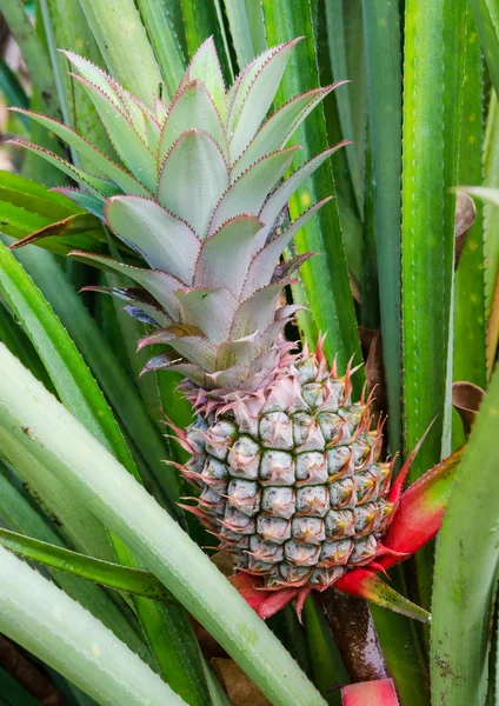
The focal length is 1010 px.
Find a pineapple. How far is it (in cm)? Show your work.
Position in the image: (235, 312)
Opposite edges: (90, 62), (325, 585)
Size in pixels = √((325 - 90)² + (585 - 62)²) = 573 px
Actual size ≈ 31.1 cm
Distance = focal length · actual size / size in pixels = 1010 · 31.1 / 573 = 54.8 cm
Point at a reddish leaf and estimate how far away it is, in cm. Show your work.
Position in the image: (420, 511)
Opposite edges: (385, 567), (460, 448)
Size in pixels = √((460 - 385)² + (567 - 448)²) = 141 px
Actual size ≈ 7.9 cm
Distance = focal length · actual size / size in pixels = 1010 · 7.9 / 141 = 56.6 cm
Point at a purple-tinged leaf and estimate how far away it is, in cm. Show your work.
Position in the image: (90, 153)
Opposite edges: (11, 108), (146, 195)
Size in pixels = √((146 - 11)² + (195 - 108)²) = 161 px
Actual size ≈ 8.4 cm
Distance = focal length · actual size / size in pixels = 1010 · 8.4 / 161 = 52.7 cm
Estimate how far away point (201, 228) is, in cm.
54.1
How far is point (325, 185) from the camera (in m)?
0.669
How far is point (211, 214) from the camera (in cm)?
53.7
